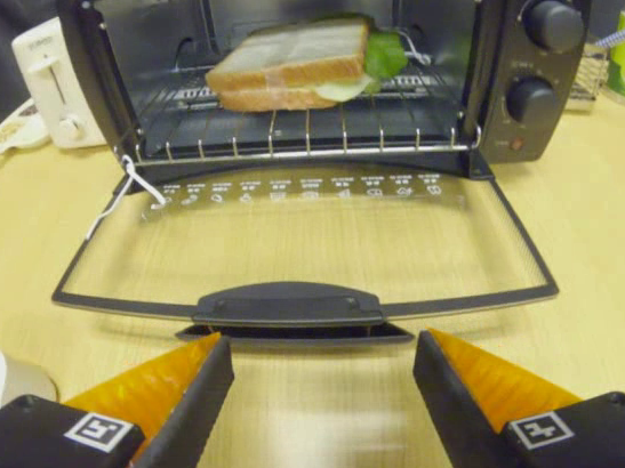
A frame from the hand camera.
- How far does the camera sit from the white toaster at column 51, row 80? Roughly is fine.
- About 9 in
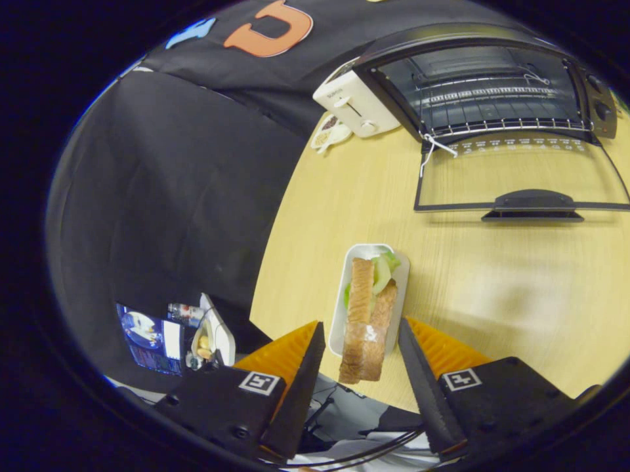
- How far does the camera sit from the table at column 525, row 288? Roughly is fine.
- About 5 in
